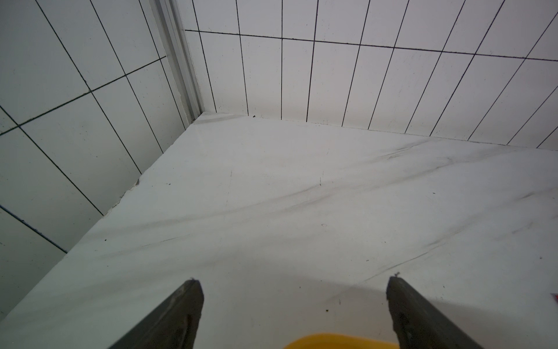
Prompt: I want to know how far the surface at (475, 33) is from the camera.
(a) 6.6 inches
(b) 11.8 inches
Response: (b) 11.8 inches

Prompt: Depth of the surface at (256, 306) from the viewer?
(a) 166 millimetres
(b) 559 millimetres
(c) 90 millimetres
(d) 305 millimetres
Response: (a) 166 millimetres

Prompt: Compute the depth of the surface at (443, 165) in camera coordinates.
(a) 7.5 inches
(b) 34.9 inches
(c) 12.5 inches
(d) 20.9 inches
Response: (c) 12.5 inches

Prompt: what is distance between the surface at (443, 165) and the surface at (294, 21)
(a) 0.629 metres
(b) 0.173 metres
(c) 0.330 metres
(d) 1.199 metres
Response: (c) 0.330 metres

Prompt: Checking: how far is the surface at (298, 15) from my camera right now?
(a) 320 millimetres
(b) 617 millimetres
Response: (a) 320 millimetres

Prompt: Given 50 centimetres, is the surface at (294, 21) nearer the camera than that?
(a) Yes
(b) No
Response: (a) Yes

